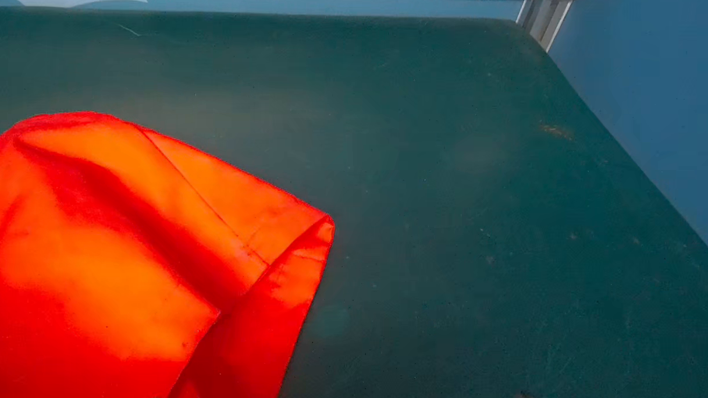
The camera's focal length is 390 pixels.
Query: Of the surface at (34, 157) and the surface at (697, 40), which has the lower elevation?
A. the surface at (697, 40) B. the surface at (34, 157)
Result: B. the surface at (34, 157)
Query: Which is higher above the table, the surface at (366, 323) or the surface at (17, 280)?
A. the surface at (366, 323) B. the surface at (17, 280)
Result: B. the surface at (17, 280)
